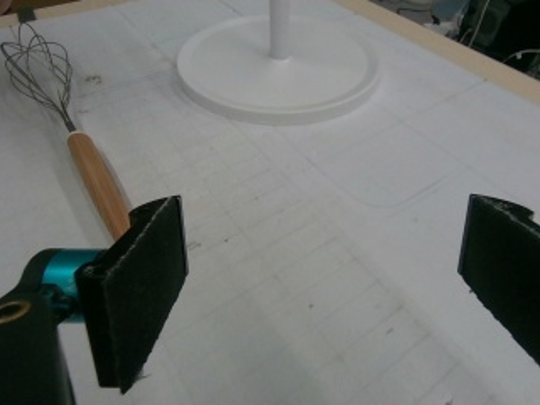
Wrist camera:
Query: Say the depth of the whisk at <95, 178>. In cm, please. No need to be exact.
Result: 25 cm
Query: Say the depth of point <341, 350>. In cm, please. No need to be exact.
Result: 19 cm
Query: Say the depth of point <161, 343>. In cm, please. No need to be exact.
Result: 19 cm
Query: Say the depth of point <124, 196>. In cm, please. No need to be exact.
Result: 26 cm
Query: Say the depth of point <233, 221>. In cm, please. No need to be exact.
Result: 25 cm
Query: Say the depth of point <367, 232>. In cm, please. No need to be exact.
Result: 24 cm
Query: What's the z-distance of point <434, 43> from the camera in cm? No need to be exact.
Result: 43 cm
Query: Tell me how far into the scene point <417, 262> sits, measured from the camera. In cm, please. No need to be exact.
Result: 22 cm
